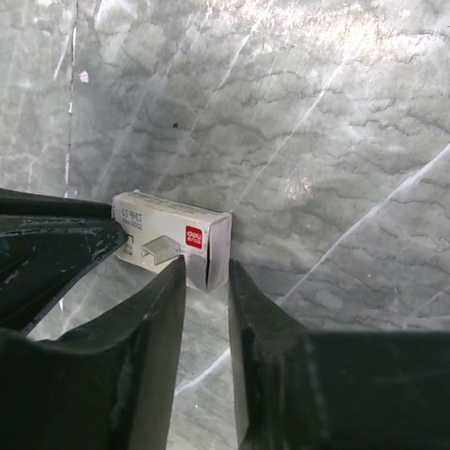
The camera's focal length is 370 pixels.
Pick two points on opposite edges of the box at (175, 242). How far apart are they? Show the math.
Actual span ~ 5.0 cm
Endpoints: (124, 230), (228, 255)
Span in pixels = sqrt((228 - 124)**2 + (255 - 230)**2) = 107 px
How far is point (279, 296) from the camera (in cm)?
15.3
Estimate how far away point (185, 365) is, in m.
0.20
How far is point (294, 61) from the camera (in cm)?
12.5
